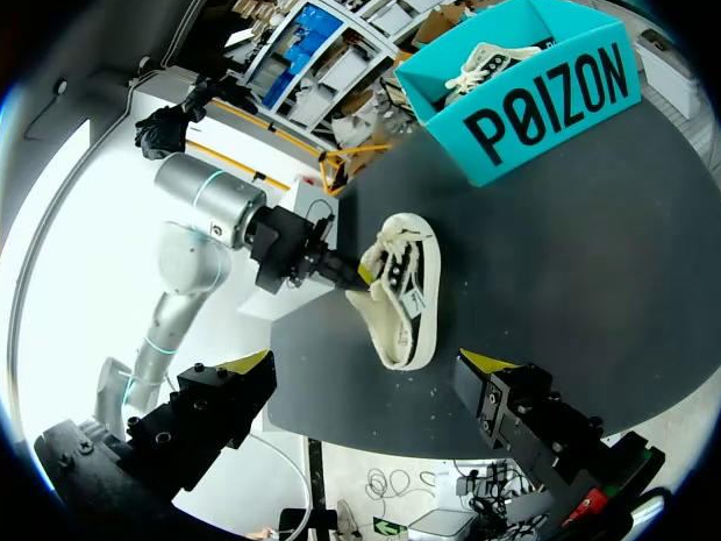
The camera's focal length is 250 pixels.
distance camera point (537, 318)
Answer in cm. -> 23.4 centimeters
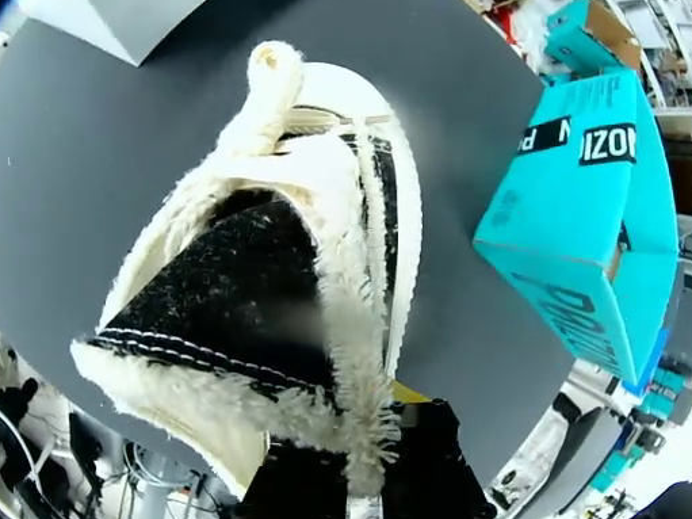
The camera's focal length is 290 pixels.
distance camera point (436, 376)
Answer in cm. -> 29.9 centimeters
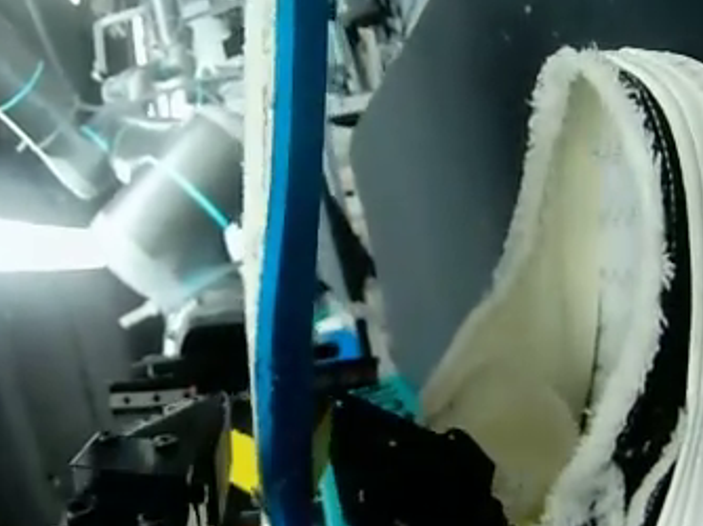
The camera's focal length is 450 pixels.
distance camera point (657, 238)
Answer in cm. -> 9.2 centimeters
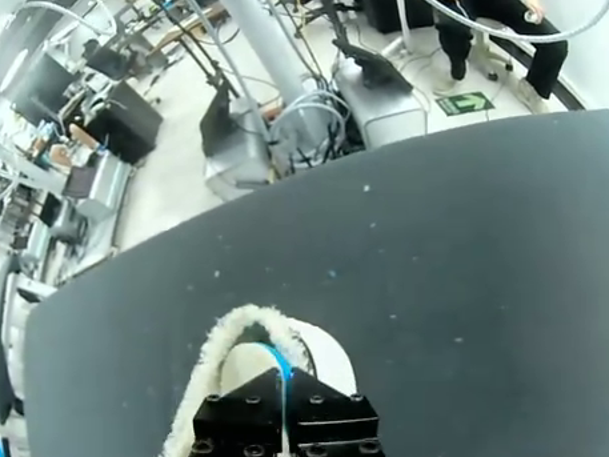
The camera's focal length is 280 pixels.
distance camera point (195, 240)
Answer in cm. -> 23.1 centimeters
